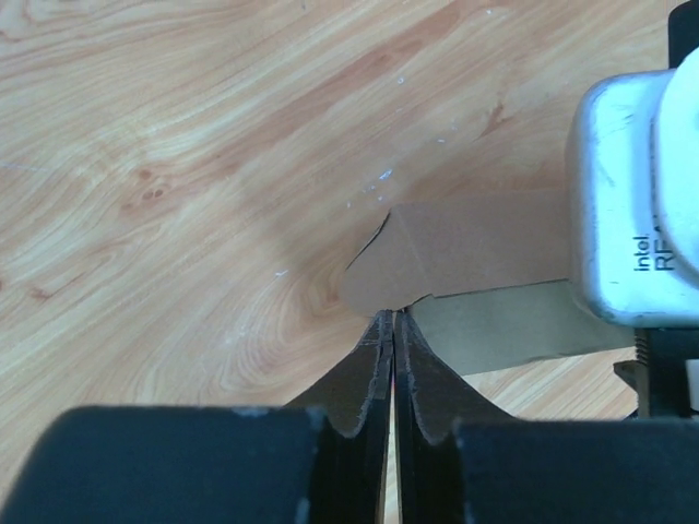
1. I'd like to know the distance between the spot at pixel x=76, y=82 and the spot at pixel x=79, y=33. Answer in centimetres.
2.4 centimeters
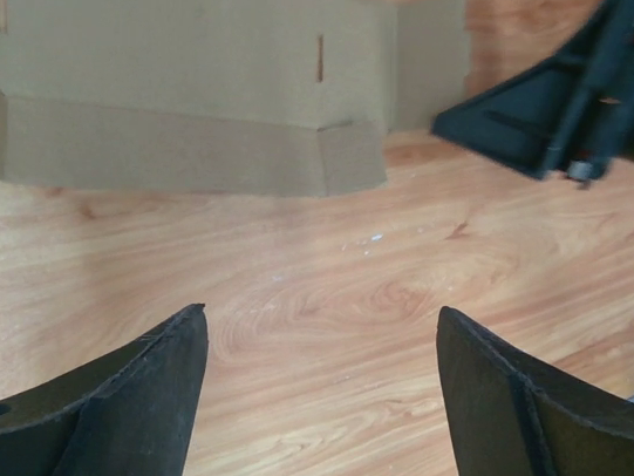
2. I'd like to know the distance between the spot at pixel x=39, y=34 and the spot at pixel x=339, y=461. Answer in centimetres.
32.0 centimeters
